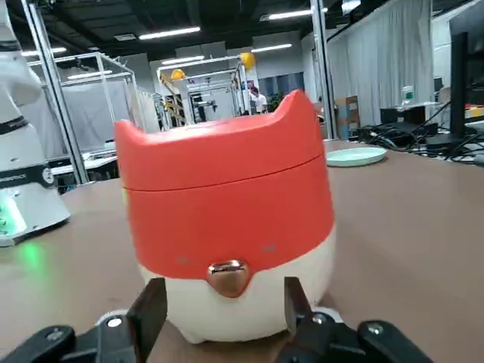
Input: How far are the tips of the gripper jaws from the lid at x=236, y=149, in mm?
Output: 76 millimeters
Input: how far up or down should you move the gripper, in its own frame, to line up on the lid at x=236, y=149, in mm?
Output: up: 72 millimeters
